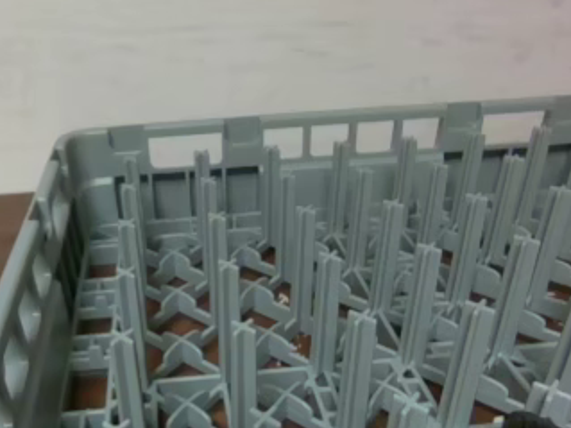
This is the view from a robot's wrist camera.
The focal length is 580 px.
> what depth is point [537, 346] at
35.7 centimetres
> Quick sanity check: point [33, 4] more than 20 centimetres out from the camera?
Yes
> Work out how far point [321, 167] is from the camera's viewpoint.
48.0 centimetres
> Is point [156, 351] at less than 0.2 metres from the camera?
No
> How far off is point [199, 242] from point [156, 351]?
12.7 centimetres
